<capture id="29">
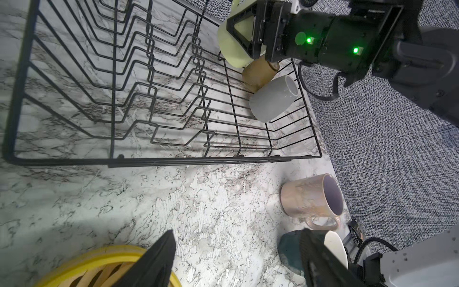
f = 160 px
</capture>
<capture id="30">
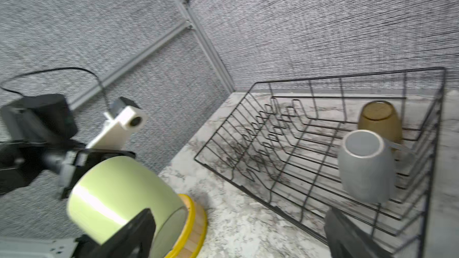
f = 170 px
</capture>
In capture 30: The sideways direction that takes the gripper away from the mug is left.
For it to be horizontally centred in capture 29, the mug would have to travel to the left.
